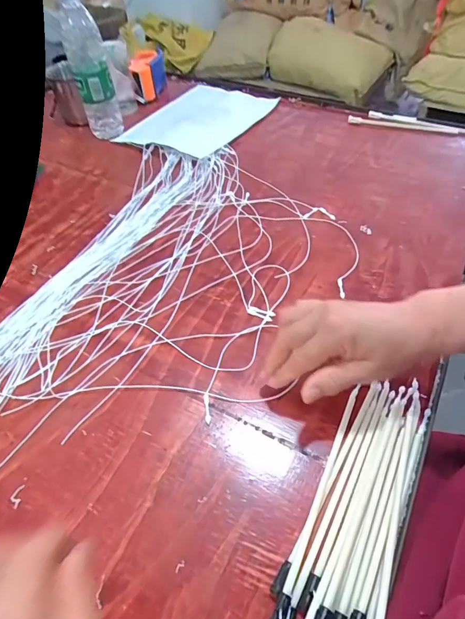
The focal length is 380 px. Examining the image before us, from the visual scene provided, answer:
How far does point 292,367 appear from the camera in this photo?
0.331m

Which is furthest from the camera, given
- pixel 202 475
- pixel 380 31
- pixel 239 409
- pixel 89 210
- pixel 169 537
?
pixel 380 31

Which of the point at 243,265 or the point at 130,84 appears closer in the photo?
the point at 243,265

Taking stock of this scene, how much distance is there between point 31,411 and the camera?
0.369m

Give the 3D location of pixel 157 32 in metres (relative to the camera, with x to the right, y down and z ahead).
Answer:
(-0.441, -1.640, 2.356)

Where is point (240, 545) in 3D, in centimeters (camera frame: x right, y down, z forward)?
(0.7, 18.6, 28.8)

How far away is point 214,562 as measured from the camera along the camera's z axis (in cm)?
28.2

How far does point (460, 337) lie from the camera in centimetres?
30.7

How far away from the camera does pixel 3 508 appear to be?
1.022 feet

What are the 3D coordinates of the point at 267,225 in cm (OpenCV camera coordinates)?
(5.0, -11.8, 54.5)

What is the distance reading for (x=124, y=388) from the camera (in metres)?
0.381

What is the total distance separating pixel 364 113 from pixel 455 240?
365 millimetres

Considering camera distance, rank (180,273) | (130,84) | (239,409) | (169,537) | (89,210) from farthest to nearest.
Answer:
(130,84)
(89,210)
(180,273)
(239,409)
(169,537)

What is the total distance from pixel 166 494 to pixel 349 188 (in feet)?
1.671

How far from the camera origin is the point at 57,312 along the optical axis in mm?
448

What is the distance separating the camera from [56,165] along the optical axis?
2.223 ft

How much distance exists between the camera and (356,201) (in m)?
0.583

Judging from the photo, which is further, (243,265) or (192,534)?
(243,265)

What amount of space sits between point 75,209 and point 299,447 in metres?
0.476

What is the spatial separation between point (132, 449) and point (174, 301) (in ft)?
0.595

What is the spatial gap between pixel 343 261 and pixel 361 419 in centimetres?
21.7

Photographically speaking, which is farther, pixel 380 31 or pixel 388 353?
pixel 380 31

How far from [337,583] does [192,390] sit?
20.0 centimetres
